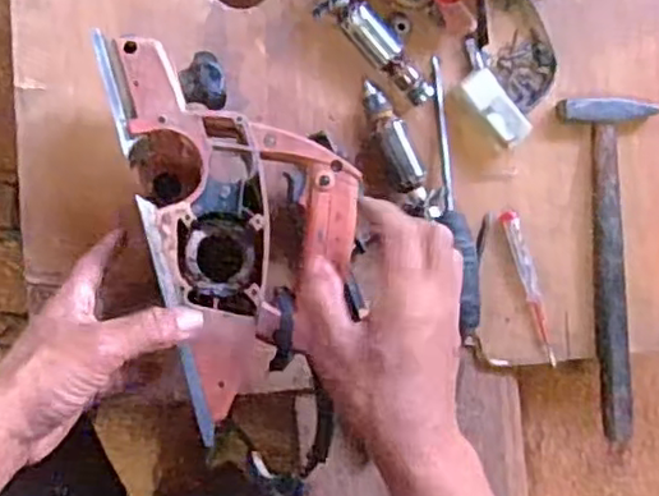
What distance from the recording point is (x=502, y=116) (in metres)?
0.667

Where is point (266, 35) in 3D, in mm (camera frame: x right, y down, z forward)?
(-53, -182, 665)

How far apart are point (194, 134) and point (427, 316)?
19.8cm

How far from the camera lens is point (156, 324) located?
0.494m

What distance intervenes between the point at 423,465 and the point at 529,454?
360mm

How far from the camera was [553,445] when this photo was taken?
0.811 m

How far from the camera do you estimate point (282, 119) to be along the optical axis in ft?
2.215

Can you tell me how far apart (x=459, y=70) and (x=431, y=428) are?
0.337 metres

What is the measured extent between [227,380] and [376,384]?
0.357ft

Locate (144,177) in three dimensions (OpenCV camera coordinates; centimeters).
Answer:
(-14.3, -5.7, 61.8)

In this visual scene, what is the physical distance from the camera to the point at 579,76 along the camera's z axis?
71.4cm

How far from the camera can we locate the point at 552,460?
81.6cm

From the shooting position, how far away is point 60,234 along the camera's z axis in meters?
0.636

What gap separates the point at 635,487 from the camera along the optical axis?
0.846 meters

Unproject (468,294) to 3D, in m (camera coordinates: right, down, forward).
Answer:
(0.112, 0.035, 0.655)

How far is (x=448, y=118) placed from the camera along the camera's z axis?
703 mm
